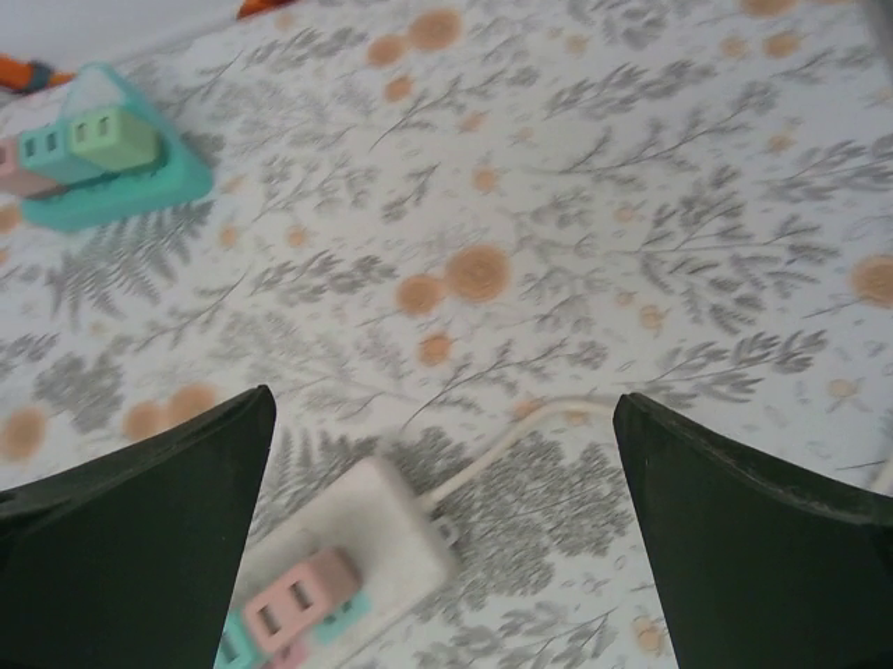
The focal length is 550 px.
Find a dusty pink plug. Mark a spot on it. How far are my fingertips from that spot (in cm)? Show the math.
Where the fingertips would meet: at (442, 402), depth ≈ 14.9 cm
Dusty pink plug: at (321, 581), depth ≈ 24.6 cm
Ahead = object depth - fingertip depth = 24.6 - 14.9 = 9.7 cm
Right of the fingertips ≈ -5.6 cm
Down from the fingertips ≈ 9.4 cm
Total distance = √(ahead² + right² + down²) = √(9.7² + (-5.6)² + 9.4²) = 14.6 cm
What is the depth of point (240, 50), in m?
0.457
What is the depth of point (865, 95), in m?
0.319
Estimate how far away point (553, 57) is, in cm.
37.9
